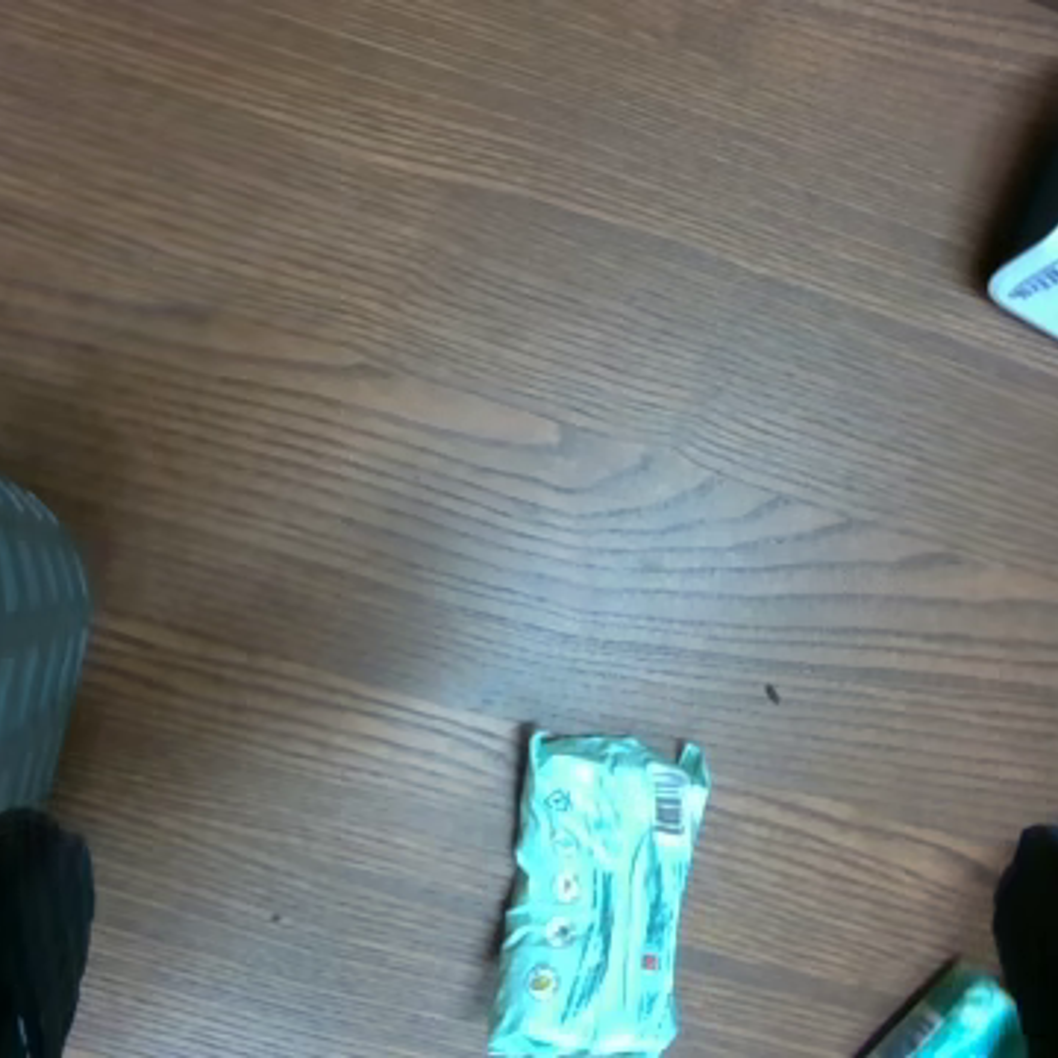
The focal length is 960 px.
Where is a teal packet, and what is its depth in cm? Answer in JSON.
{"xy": [609, 797], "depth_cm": 37.1}
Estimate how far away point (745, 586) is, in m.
0.407
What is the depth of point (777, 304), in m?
0.413
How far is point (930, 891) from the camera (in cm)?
41.6
